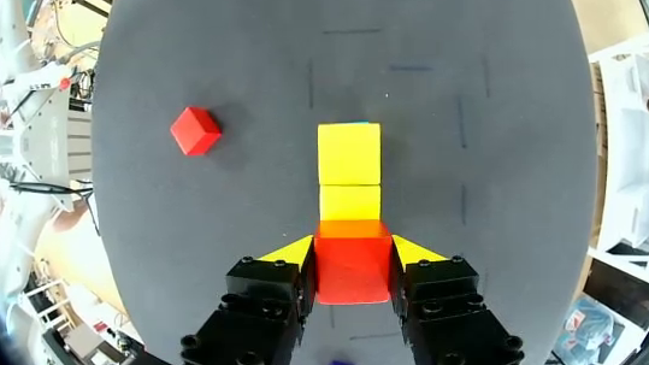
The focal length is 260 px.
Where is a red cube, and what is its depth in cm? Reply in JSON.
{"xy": [194, 130], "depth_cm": 17.6}
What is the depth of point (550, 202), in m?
0.220
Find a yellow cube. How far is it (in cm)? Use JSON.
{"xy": [349, 146], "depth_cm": 12.2}
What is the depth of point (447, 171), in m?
0.215
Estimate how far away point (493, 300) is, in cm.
21.9
